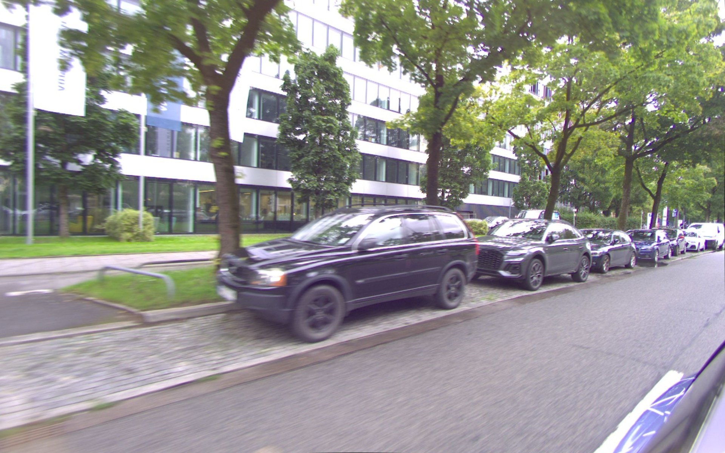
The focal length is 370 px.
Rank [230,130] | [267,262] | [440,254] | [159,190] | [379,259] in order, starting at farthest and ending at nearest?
[159,190] > [230,130] > [440,254] > [379,259] > [267,262]

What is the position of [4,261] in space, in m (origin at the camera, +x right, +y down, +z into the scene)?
(-8.00, 0.86, 8.49)

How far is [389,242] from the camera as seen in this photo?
20.2 feet

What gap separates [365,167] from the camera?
36.4 meters

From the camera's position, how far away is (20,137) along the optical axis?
1496 cm

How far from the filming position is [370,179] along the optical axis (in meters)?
32.9

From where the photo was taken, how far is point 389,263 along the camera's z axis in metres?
5.50

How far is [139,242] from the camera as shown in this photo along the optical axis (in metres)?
14.4

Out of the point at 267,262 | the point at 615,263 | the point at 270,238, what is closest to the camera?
the point at 267,262

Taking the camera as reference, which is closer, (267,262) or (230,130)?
(267,262)

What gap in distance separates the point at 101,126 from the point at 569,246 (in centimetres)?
1786

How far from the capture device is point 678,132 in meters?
20.3

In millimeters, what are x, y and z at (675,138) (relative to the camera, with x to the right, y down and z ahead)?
(18165, -4600, 21434)

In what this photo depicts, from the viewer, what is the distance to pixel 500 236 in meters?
9.34

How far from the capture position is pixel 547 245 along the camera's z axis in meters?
8.96

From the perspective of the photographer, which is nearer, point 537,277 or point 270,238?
point 270,238

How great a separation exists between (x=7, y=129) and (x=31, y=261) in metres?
10.1

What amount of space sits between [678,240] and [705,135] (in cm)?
553

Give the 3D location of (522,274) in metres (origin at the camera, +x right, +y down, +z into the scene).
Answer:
(3.67, 1.13, 8.36)

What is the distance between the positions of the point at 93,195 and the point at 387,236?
2055cm

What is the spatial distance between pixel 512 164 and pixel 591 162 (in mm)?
10357

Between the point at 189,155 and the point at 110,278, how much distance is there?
18947 mm

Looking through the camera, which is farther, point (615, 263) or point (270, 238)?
point (615, 263)
